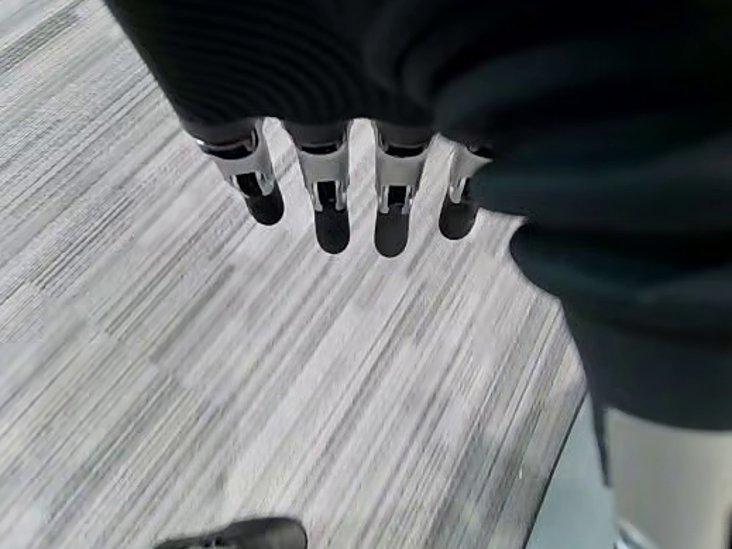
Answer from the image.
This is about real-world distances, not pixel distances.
<question>Checking: how far is the spot at pixel 624,236 from the spot at pixel 514,184?</question>
<answer>It comes to 1.5 centimetres.</answer>
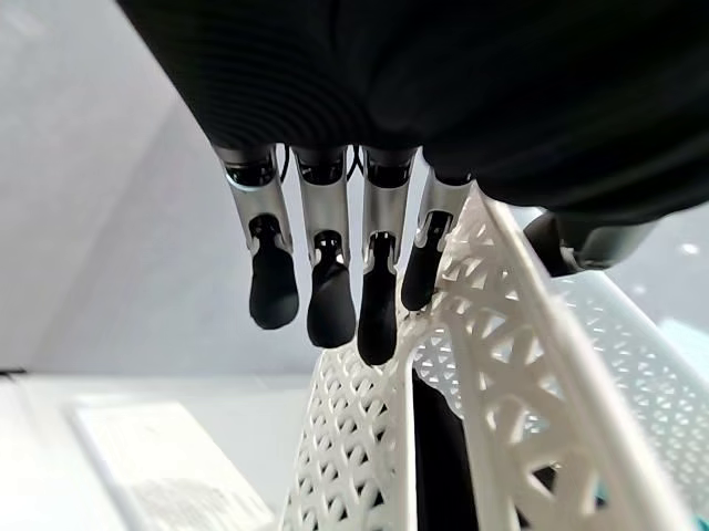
<question>Checking: how far is the spot at pixel 263,116 from the spot at pixel 574,288?</question>
<answer>It comes to 18.3 centimetres.</answer>
